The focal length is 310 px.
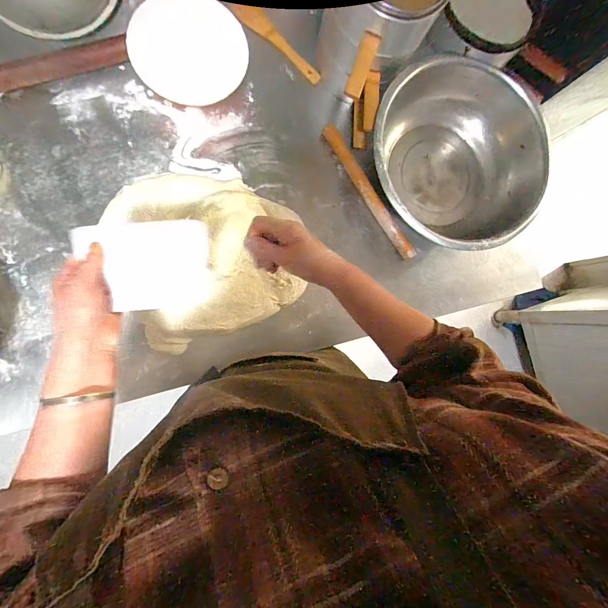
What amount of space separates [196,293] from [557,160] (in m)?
2.644

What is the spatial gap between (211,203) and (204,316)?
0.184 metres

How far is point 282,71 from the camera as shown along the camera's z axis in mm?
609

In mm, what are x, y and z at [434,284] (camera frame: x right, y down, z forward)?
(271, -41, 651)

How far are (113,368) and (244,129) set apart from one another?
48.5 cm

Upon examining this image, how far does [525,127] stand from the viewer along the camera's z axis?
57.6cm

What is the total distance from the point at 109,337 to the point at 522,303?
5.473 ft

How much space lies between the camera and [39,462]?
27.6 centimetres

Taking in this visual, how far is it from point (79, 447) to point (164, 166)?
1.563ft

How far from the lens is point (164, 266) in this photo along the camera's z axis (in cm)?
48.1

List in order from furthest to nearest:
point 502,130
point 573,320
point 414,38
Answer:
point 573,320, point 502,130, point 414,38

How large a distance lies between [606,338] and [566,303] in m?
0.185

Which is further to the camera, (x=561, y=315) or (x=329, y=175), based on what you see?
(x=561, y=315)

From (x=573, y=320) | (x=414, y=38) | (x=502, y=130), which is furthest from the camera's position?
(x=573, y=320)

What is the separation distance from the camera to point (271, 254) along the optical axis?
14.33 inches

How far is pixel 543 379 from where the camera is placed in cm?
148.4

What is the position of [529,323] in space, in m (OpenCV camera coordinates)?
(1.045, 0.089, 1.456)

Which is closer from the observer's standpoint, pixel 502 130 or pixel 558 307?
pixel 502 130

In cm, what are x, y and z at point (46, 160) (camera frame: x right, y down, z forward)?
(-44.1, -24.5, 53.8)

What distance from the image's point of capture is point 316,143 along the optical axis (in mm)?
617

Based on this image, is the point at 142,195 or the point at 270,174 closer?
the point at 142,195

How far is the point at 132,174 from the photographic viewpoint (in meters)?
0.560

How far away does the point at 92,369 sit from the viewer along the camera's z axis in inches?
12.13
